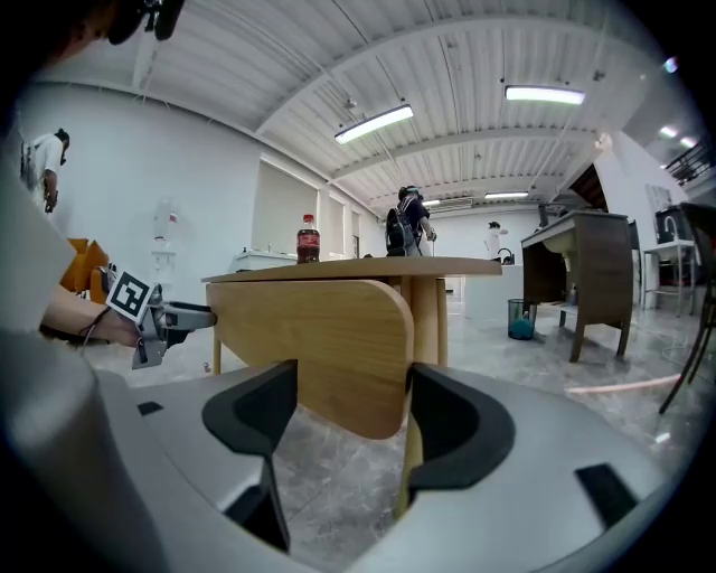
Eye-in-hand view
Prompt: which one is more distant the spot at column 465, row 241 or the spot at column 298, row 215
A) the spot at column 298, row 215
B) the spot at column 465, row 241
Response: B

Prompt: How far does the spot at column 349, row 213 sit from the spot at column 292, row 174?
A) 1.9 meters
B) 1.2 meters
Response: A

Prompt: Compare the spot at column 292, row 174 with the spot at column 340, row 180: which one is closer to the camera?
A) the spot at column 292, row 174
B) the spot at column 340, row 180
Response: A

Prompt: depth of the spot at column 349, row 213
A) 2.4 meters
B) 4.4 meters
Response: B

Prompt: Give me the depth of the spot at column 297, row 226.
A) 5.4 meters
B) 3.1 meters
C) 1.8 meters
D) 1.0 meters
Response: B

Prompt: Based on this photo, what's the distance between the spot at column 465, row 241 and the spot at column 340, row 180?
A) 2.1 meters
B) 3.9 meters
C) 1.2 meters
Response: B

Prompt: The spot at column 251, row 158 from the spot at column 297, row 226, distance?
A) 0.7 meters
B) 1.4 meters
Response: B

